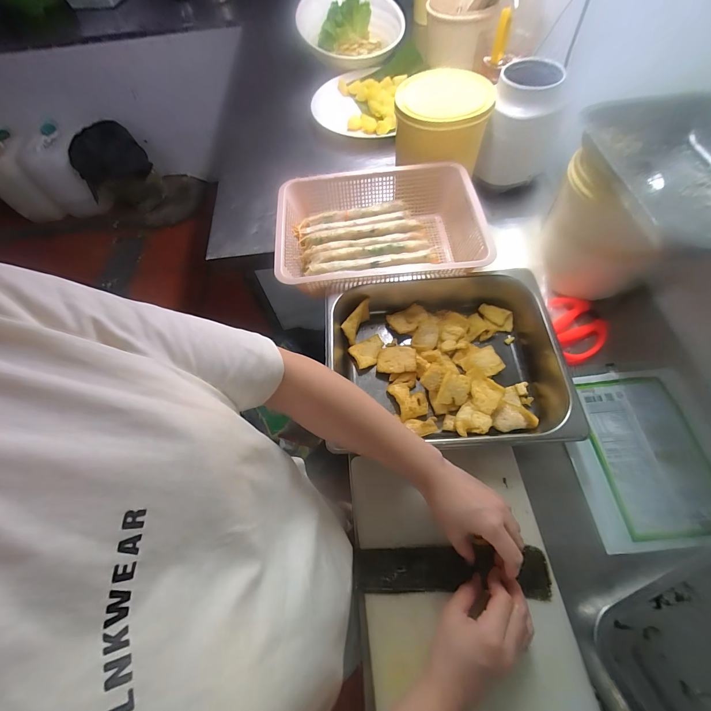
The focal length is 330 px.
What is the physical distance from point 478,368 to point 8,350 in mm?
478

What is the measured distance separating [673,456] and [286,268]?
600 millimetres

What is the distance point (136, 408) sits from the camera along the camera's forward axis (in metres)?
0.182

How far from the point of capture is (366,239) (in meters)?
0.565

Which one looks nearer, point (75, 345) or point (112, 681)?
point (112, 681)

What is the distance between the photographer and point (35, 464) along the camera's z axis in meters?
0.142

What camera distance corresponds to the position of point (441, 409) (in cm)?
47.1

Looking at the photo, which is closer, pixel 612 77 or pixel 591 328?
pixel 591 328

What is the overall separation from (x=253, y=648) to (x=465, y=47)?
1.214m

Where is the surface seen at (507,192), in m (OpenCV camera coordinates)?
(0.337, -0.360, 0.721)

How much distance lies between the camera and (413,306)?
53.8cm

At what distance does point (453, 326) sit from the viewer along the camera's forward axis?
51.7 cm

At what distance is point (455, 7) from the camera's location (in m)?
0.763

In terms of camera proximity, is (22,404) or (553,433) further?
(553,433)

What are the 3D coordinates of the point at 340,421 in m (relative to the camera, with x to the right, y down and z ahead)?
(-0.015, 0.067, 0.331)

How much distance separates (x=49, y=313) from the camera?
7.03 inches

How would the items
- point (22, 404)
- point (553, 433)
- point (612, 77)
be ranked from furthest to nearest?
point (612, 77) → point (553, 433) → point (22, 404)

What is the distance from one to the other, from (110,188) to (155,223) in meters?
0.224

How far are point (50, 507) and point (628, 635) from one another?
1.738 ft

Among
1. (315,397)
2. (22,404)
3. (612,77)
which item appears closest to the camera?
(22,404)

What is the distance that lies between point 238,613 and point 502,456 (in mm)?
350

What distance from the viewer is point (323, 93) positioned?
91.2cm

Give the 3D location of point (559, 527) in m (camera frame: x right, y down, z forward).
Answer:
(0.248, 0.210, 0.398)
